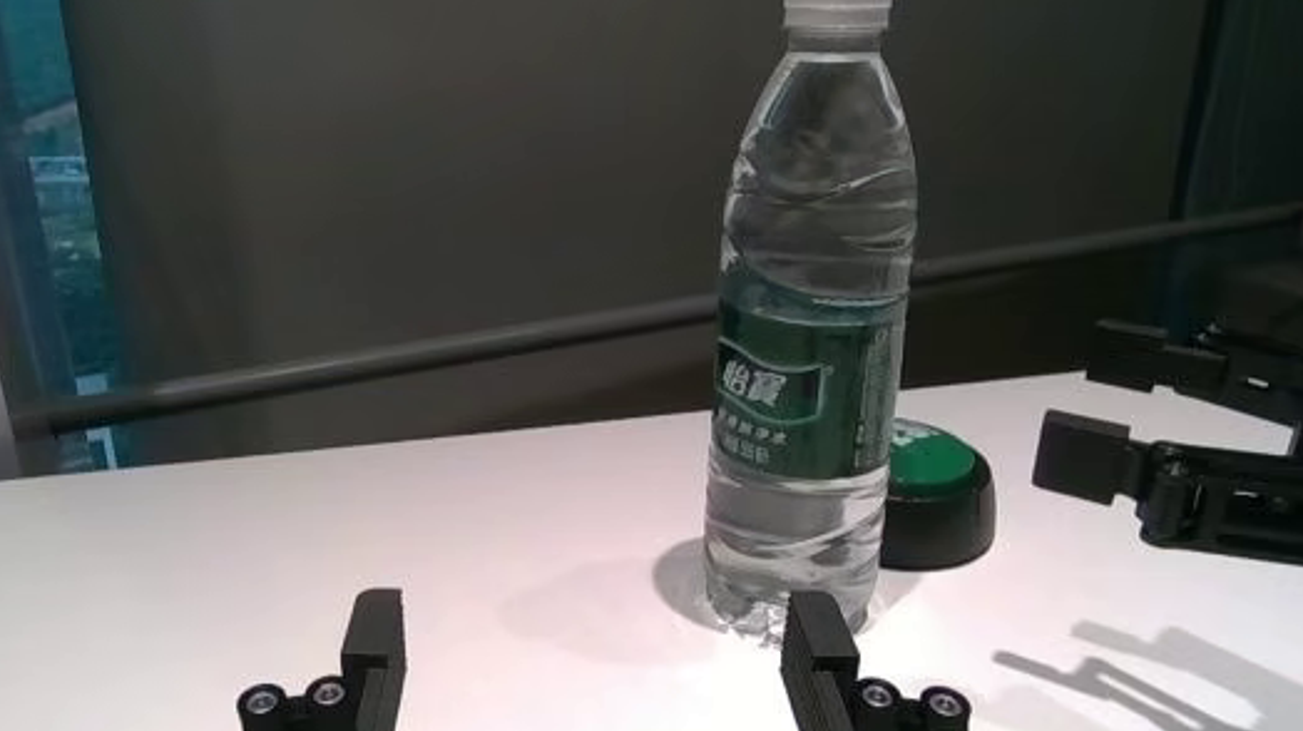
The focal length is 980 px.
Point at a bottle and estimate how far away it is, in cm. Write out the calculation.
Pixel: (819, 217)
Opposite edges: (719, 295), (902, 306)
Span in the image = √((902 - 719)² + (306 - 295)²) = 183 px
Actual span ≈ 5.5 cm
Depth = focal length · actual span / span in the image = 980 · 5.5 / 183 = 29.5 cm
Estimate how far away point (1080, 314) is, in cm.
122.6
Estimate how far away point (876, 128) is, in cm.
27.8
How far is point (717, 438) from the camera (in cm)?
33.5
